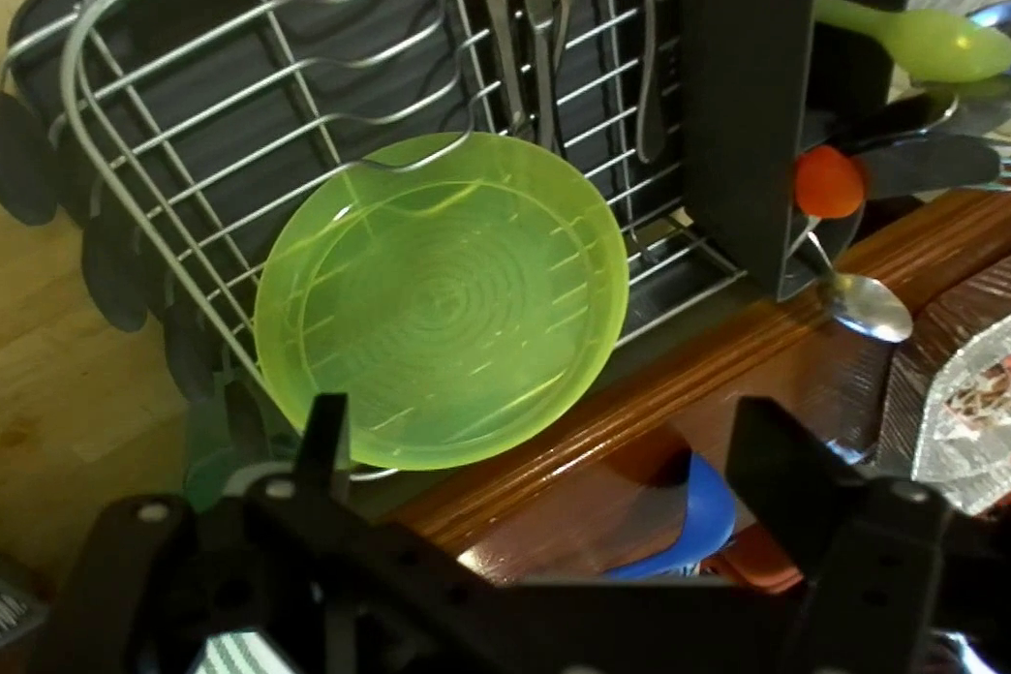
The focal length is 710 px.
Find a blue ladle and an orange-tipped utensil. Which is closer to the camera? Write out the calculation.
Blue ladle: at (702, 511), depth ≈ 49.2 cm
Orange-tipped utensil: at (830, 182), depth ≈ 35.1 cm
Compare the depths: 35.1 < 49.2
Answer: orange-tipped utensil
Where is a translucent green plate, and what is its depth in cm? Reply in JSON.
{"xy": [445, 294], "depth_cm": 36.4}
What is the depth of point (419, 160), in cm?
37.7
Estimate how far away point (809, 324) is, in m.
0.49
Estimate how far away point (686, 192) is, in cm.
49.6
